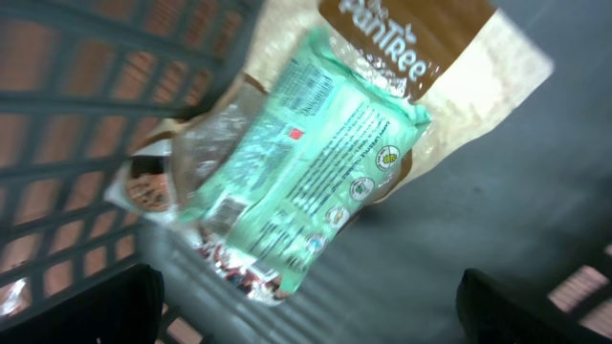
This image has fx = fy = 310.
Query: For the fingertips to meet the teal pack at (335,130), what sideways, vertical and forward/back shift is required, in inches? Roughly is fine. Digits only. Use signs: + is right and down and forward.
Result: (1, -1, 3)
